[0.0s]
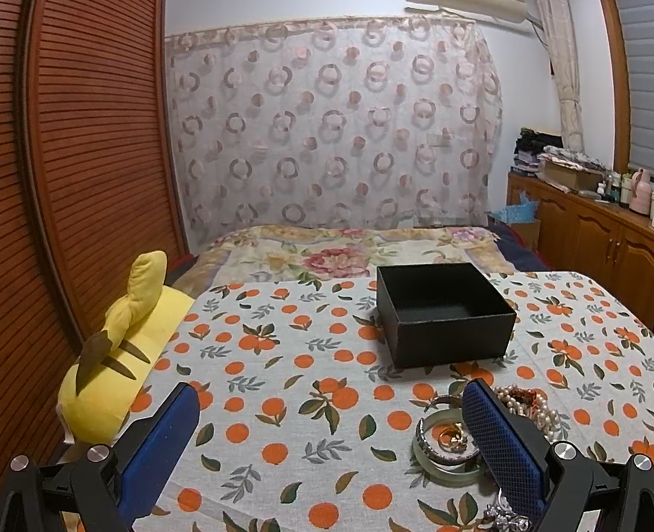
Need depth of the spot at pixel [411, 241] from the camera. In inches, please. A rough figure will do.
57 inches
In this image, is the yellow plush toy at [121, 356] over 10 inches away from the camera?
yes
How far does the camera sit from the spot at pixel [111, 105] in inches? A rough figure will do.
30 inches
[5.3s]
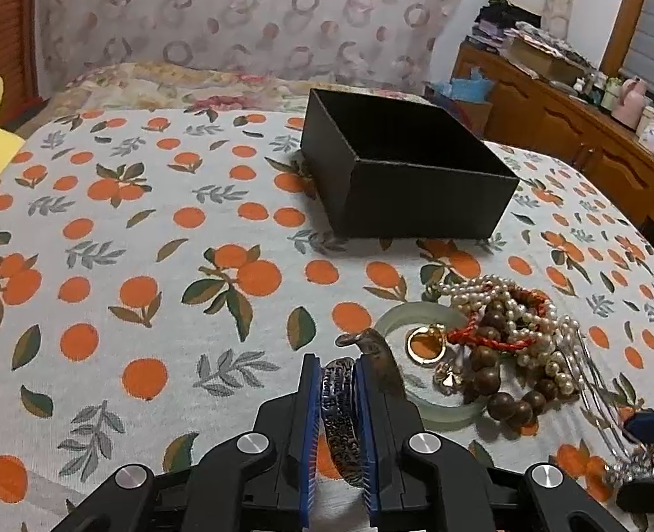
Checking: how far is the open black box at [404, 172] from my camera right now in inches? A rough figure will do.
9 inches
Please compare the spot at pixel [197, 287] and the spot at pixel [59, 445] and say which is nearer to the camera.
the spot at pixel [59, 445]
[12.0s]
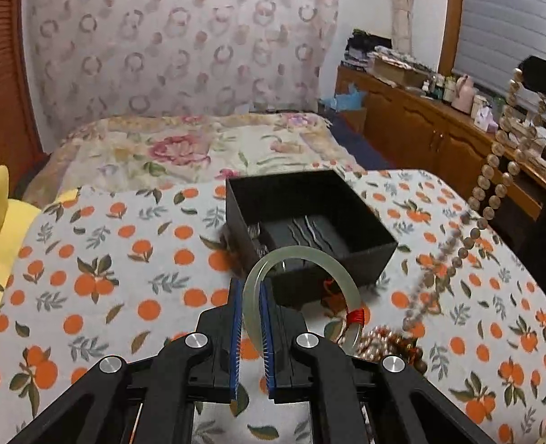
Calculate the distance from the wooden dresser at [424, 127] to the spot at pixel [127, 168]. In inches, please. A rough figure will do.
62 inches
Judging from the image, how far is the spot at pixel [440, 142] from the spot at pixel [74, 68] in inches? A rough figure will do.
96 inches
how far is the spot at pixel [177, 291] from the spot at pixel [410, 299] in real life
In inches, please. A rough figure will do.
9 inches
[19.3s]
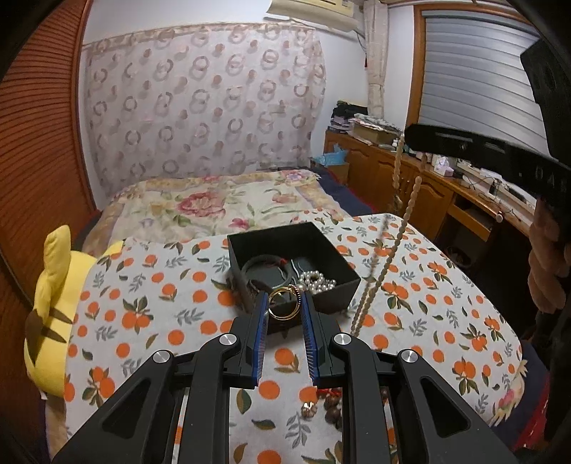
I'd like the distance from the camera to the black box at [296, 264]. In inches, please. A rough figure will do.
13 inches
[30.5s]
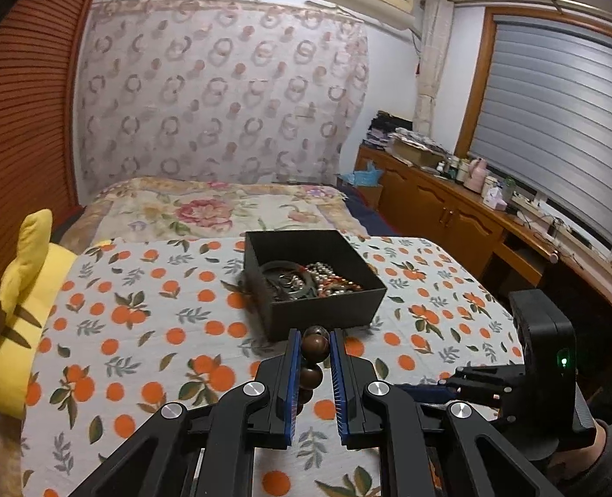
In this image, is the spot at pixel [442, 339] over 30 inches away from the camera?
no
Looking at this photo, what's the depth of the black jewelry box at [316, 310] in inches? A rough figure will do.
10 inches
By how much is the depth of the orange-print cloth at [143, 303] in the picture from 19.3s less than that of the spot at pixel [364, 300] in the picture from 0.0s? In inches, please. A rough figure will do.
8 inches
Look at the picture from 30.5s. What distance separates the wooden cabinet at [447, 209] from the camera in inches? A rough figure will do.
58 inches
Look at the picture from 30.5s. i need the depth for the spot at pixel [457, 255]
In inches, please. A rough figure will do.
56 inches
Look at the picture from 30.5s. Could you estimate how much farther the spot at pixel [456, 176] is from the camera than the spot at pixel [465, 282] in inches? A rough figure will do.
51 inches
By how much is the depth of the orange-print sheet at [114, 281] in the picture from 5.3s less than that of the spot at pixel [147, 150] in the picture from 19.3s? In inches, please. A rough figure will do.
55 inches
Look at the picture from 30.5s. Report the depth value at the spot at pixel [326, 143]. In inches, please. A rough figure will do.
85 inches
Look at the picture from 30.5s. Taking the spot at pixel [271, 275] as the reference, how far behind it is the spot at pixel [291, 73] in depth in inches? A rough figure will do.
56 inches
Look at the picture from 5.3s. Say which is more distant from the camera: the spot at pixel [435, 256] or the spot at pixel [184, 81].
the spot at pixel [184, 81]
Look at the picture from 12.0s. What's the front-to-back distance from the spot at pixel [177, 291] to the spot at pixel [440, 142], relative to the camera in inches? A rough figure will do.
43 inches
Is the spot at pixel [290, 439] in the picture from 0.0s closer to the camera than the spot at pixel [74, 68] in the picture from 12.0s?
yes
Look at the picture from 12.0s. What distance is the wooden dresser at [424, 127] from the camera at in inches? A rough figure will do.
56 inches
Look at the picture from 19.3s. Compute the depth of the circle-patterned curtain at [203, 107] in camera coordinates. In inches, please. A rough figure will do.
62 inches
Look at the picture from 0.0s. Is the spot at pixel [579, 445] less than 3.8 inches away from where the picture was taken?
no
